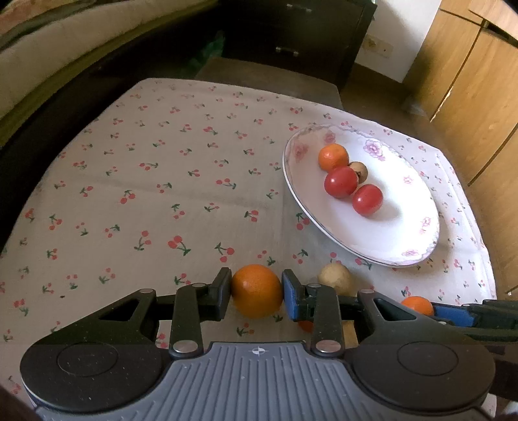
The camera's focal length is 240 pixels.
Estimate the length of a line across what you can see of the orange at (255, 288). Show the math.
True size ≈ 3.4 cm
Endpoints: (253, 264), (259, 318)
Size in pixels = √((259 - 253)² + (318 - 264)²) = 54 px
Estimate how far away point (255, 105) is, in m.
0.324
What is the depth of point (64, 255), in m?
0.152
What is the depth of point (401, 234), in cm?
22.5
